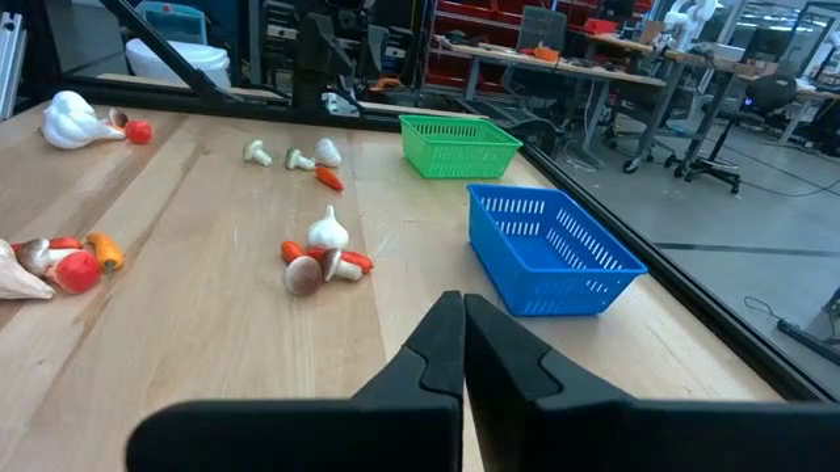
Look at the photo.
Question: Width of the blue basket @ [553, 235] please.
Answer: 5.2 inches

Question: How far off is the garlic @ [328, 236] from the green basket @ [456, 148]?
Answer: Approximately 9.8 inches.

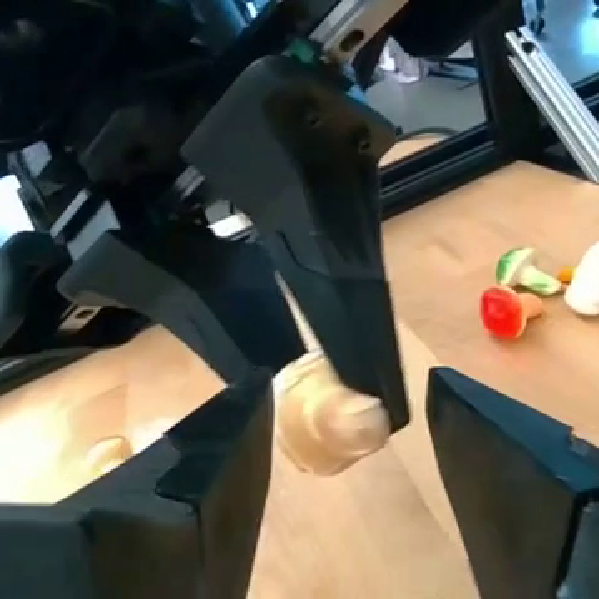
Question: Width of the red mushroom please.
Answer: 1.0 inches

